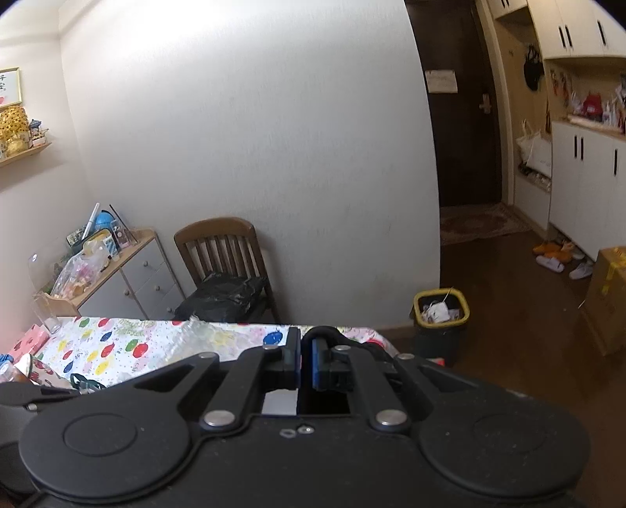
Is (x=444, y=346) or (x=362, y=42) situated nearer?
(x=362, y=42)

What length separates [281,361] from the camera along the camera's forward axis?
0.11 m

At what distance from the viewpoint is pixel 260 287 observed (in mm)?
1131

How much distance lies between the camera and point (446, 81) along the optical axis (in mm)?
1881

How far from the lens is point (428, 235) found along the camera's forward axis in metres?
1.08

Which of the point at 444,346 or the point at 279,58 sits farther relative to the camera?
the point at 444,346

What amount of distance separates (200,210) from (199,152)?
246 mm

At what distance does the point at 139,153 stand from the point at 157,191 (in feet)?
0.65

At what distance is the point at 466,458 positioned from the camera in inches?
1.68

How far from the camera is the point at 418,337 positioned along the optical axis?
43.10 inches

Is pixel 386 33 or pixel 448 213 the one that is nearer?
pixel 386 33

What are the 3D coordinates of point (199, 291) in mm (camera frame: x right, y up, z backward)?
(-464, -106, -1184)

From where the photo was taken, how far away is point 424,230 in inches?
42.14

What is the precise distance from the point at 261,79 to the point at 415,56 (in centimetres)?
54.2

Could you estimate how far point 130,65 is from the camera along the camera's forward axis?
0.84 metres

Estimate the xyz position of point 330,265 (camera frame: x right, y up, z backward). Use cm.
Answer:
(9.3, 0.4, -121.0)

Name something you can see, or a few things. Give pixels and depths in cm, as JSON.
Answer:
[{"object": "yellow-rimmed bin", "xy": [442, 313], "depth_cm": 108.6}]

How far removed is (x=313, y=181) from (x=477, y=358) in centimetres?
103.2
